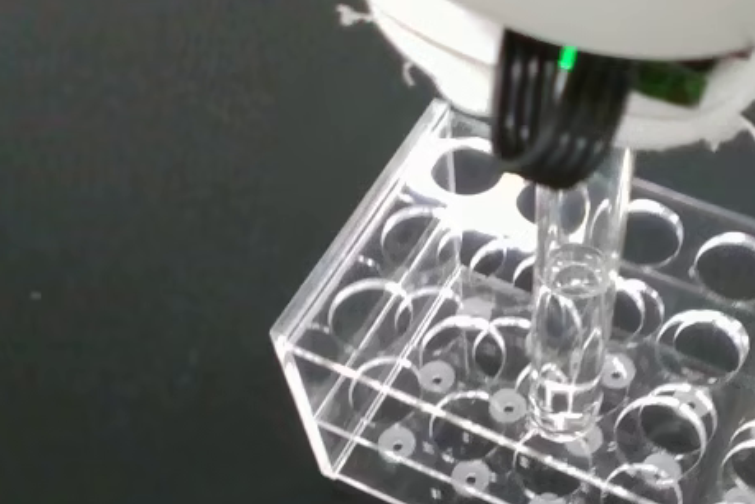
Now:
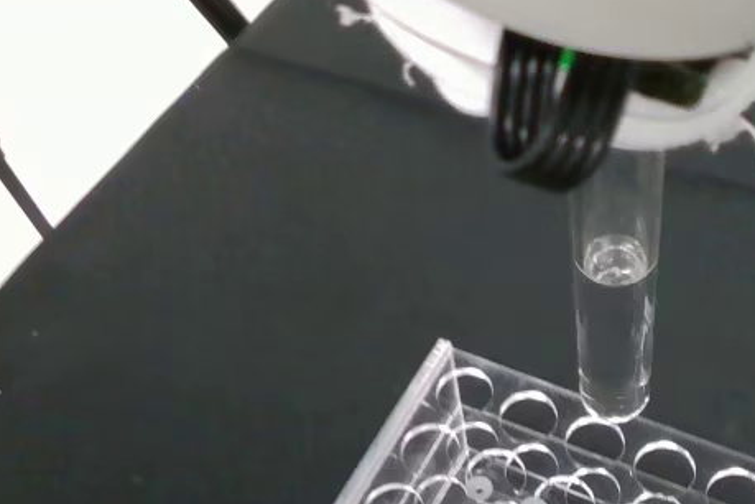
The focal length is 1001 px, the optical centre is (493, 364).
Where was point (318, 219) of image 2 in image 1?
out of view
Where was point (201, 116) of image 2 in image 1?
out of view
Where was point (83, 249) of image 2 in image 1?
out of view
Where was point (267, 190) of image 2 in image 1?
out of view
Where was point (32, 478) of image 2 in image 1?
out of view
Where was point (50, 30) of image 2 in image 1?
out of view
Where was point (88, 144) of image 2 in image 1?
out of view
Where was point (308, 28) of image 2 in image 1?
out of view
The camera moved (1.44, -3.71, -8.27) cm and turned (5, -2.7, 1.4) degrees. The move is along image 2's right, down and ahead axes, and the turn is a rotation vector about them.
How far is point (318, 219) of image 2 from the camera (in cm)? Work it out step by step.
In image 1: out of view, so can't triangulate
Depth ≈ 48.3 cm
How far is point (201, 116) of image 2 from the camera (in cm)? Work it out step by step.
In image 1: out of view, so can't triangulate
Depth ≈ 53.0 cm
